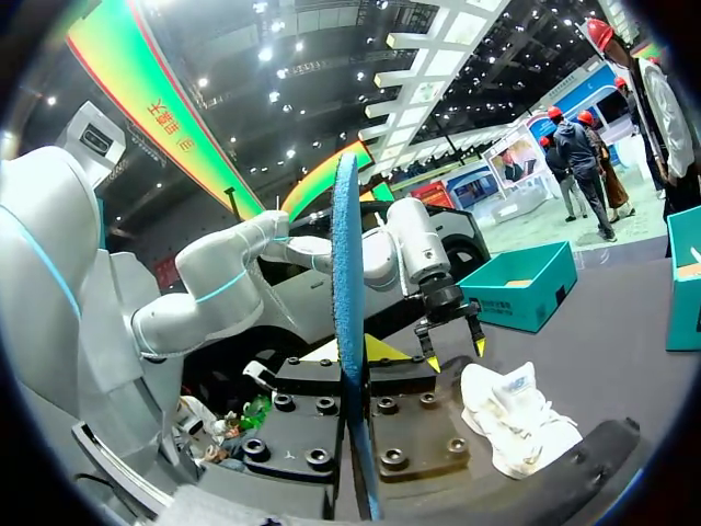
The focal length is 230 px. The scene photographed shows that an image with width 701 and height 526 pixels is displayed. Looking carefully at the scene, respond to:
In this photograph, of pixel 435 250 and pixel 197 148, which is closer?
pixel 435 250

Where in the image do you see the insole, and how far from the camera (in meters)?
(347,307), 0.085 meters

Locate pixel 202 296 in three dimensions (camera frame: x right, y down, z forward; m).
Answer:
(-0.276, 0.079, 0.355)

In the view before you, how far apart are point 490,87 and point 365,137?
5.255m

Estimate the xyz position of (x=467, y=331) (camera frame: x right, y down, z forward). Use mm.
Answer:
(390, 268, 694)

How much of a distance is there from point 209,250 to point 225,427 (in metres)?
1.439

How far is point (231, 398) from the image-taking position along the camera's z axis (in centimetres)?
233.3

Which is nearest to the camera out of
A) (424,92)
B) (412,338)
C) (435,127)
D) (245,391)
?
(412,338)

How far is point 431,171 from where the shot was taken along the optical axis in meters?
7.244

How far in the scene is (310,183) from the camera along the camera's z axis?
20.254 feet

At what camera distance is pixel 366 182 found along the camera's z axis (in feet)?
23.475

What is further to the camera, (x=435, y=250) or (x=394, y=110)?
(x=394, y=110)

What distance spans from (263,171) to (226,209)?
1.734 metres

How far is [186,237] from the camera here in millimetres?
5299

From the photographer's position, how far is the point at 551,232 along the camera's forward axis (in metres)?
3.161

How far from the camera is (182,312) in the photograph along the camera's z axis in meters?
0.340

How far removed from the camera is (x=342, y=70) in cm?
463.0

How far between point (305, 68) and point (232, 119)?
2.237m
